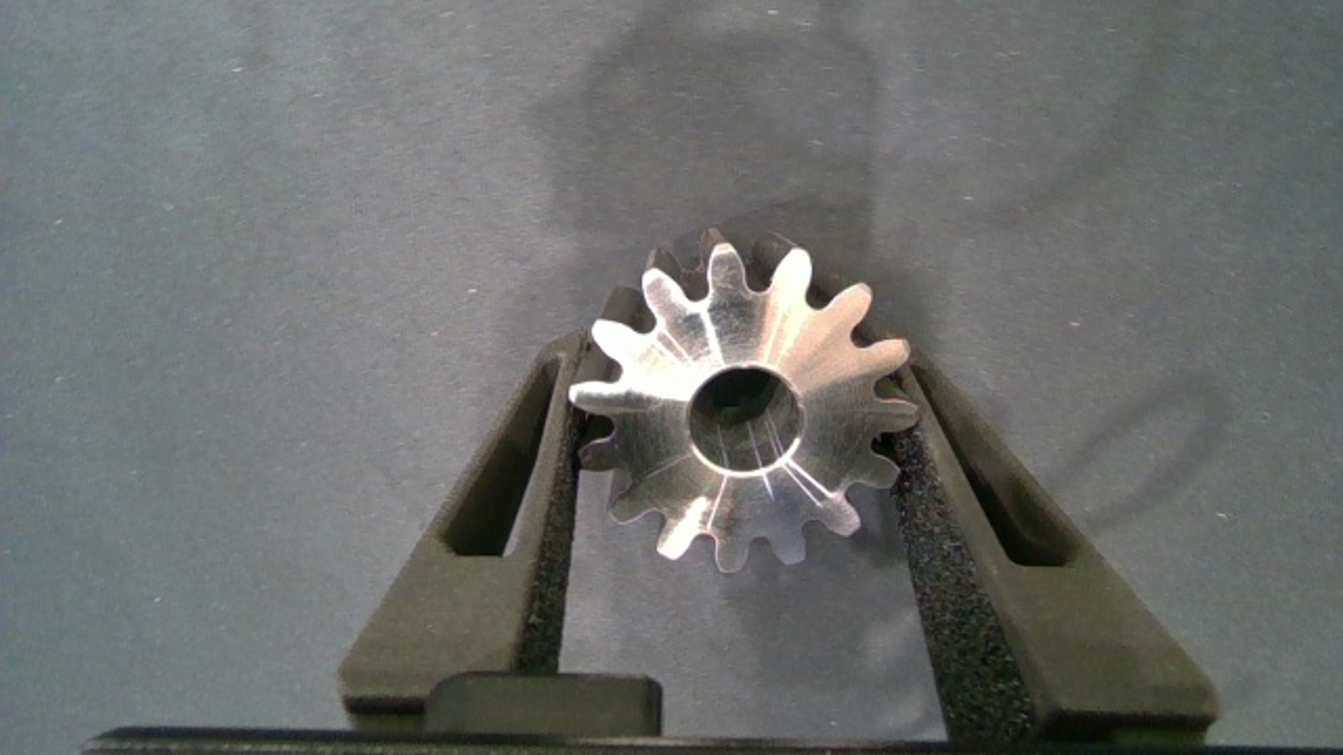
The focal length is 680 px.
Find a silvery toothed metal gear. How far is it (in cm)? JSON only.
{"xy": [743, 407], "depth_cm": 11.5}
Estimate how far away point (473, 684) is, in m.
0.061
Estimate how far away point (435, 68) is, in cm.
12.1
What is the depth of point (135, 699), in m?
0.173
